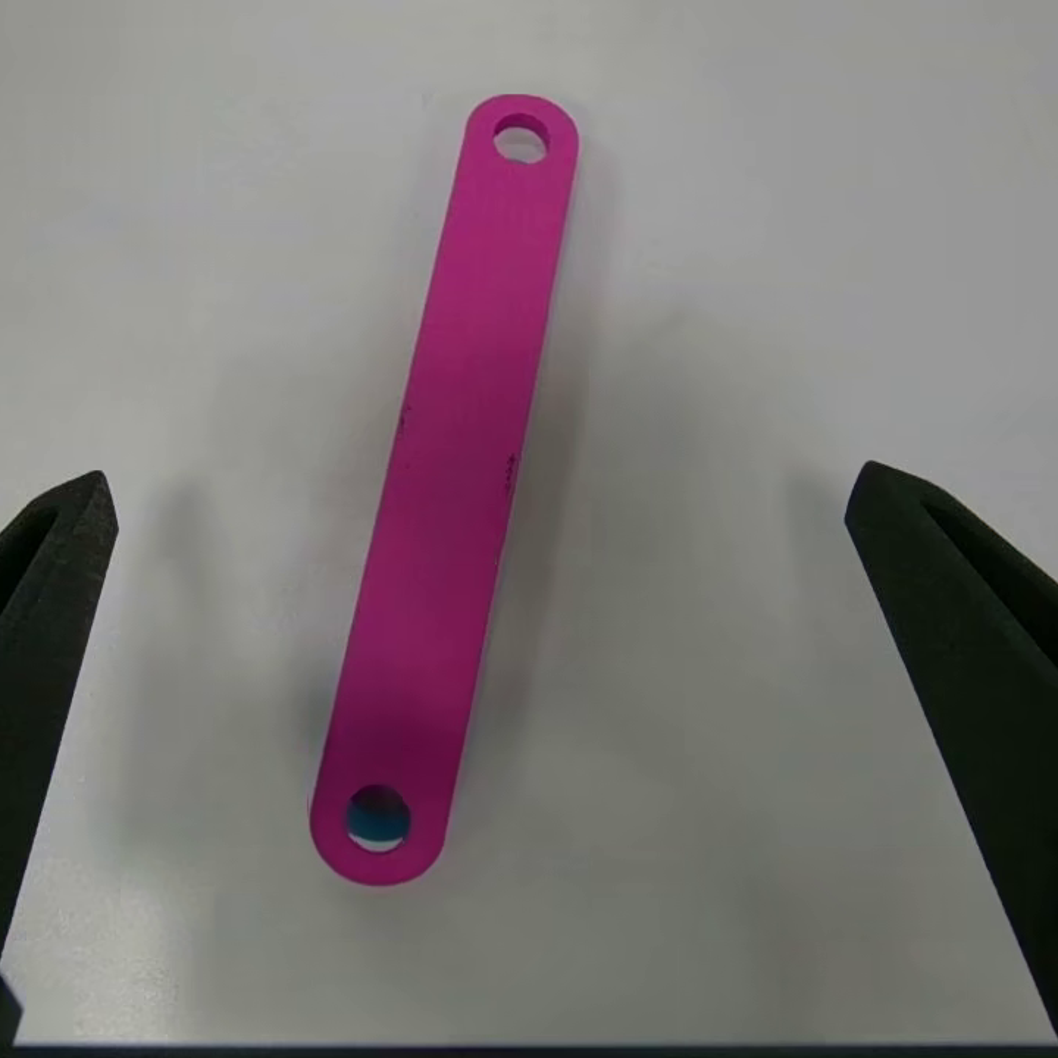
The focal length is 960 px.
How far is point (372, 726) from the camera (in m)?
0.140
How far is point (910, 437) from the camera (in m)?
0.171
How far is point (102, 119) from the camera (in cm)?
17.4
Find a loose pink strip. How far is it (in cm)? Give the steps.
Location: (445, 484)
Edges: (366, 883), (525, 95)
Size in the image = √((525 − 366)² + (883 − 95)²) = 804 px
Actual size ≈ 13.1 cm
Depth = focal length × actual size ÷ size in the image = 960 × 13.1 ÷ 804 = 15.6 cm
